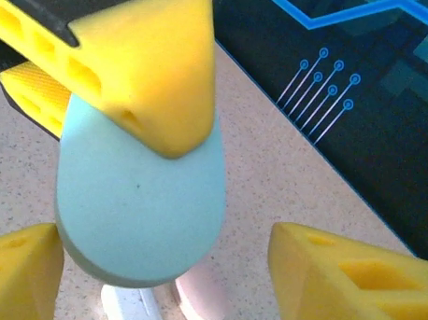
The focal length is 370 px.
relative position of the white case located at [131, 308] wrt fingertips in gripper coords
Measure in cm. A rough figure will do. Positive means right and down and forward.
(-3, 22, 13)

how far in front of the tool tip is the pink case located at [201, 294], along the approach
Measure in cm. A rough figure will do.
15

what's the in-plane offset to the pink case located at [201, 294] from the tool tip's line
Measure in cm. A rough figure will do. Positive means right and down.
(4, 23)

